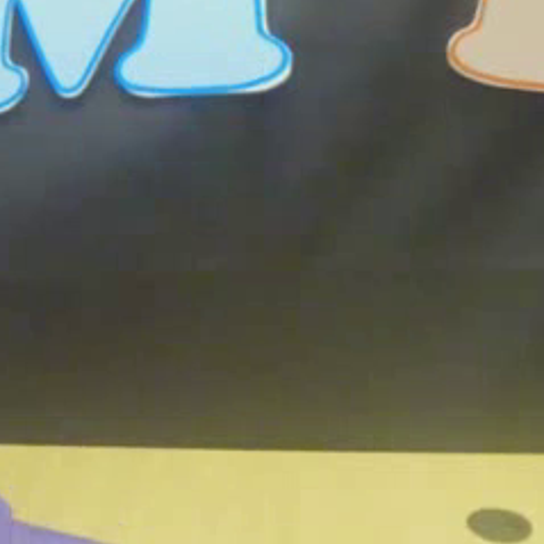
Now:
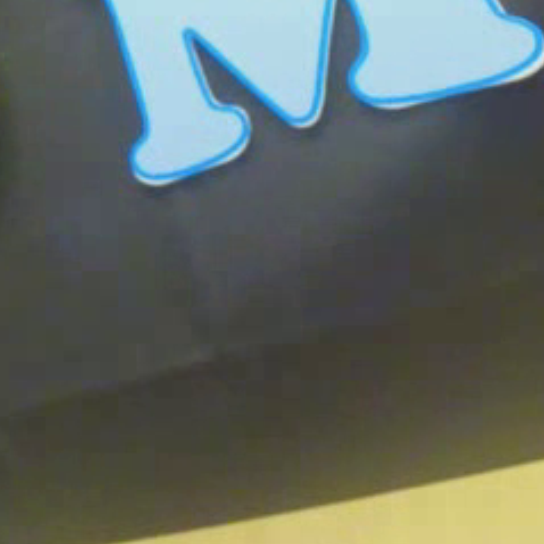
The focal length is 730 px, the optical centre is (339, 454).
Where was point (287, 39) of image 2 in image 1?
[84, 20]
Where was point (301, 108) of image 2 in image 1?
[71, 80]
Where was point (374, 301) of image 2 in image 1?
[74, 264]
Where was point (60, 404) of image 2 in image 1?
out of view
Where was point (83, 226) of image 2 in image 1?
out of view
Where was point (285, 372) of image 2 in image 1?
out of view
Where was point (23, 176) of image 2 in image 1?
out of view
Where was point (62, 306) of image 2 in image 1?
out of view
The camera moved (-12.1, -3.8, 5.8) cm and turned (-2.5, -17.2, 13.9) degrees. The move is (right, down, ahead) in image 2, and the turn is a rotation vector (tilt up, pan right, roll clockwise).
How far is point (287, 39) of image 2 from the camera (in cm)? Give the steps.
Same point in image 1: (84, 20)
Lens distortion: too large to triangulate
Depth ≈ 47.8 cm
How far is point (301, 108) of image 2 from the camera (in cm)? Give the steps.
Same point in image 1: (71, 80)
Lens distortion: too large to triangulate
Depth ≈ 50.7 cm
